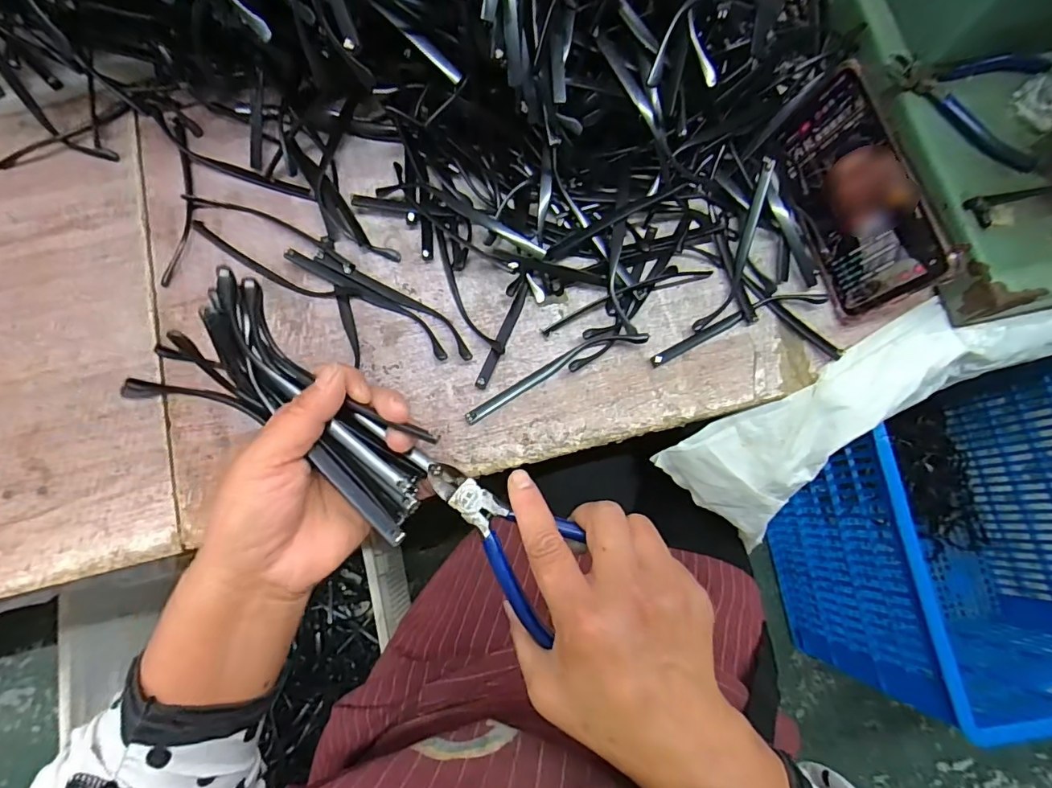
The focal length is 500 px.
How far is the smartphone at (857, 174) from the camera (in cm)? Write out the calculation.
Opposite edges: (806, 91), (905, 295)
Real span parallel to the image plane ≈ 16.0 cm
Apparent span = √((905 − 806)² + (295 − 91)²) = 227 px
Distance from the camera = focal length × real span / apparent span = 500 × 16.0 / 227 = 35.2 cm
